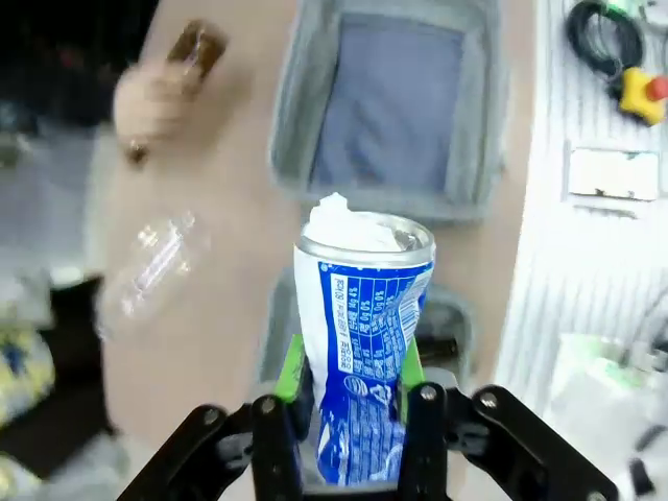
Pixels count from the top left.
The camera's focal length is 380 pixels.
[INFO] more distant: point (631, 414) or point (383, 462): point (631, 414)
[INFO] point (488, 61) distance from lens: 15.5 in
[INFO] more remote of the blue can @ (365, 314) and point (643, 92): point (643, 92)
